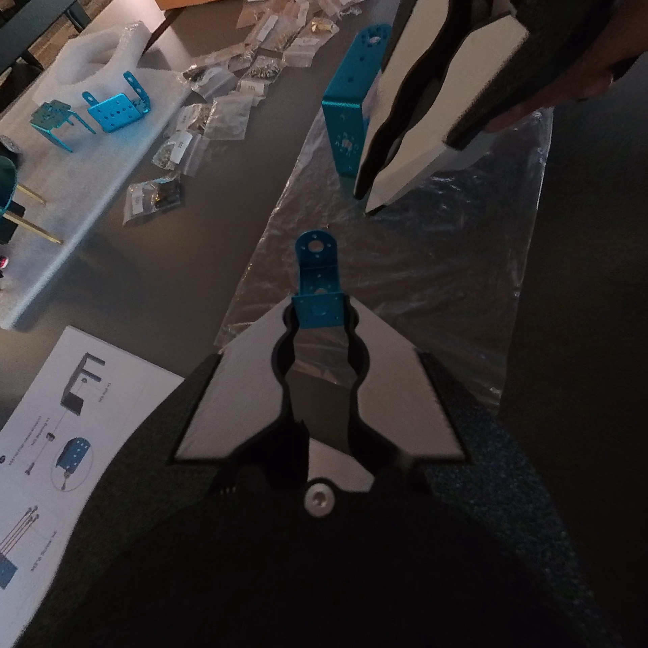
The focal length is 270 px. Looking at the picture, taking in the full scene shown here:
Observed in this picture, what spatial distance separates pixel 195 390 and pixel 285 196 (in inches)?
7.21

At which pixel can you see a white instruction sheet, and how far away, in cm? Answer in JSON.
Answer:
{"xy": [70, 403], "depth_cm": 20.0}

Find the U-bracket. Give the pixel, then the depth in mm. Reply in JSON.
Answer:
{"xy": [345, 115], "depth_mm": 165}

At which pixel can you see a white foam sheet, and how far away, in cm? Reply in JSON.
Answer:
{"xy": [87, 168], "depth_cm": 28.2}

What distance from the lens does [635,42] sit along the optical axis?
0.353 feet

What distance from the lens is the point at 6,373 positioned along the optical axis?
8.79 inches

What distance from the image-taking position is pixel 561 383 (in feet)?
0.452

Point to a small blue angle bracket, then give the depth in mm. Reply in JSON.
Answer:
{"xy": [315, 252], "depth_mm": 147}

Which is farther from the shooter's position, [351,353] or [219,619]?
[351,353]

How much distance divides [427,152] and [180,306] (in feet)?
0.622

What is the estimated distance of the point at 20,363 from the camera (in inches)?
8.80

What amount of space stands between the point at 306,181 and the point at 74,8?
1500 millimetres

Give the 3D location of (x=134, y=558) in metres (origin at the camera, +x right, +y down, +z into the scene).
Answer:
(-0.031, 0.038, 0.044)

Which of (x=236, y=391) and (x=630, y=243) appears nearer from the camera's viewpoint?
(x=236, y=391)

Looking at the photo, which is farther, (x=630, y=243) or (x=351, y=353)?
(x=630, y=243)

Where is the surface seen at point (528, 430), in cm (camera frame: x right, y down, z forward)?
(10.1, 5.3, 13.5)

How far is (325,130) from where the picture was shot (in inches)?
9.01

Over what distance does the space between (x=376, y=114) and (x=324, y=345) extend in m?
0.138

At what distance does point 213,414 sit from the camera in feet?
0.237

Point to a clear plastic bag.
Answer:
(438,280)

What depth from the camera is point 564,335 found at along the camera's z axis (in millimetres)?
144

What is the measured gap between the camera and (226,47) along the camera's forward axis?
0.304m
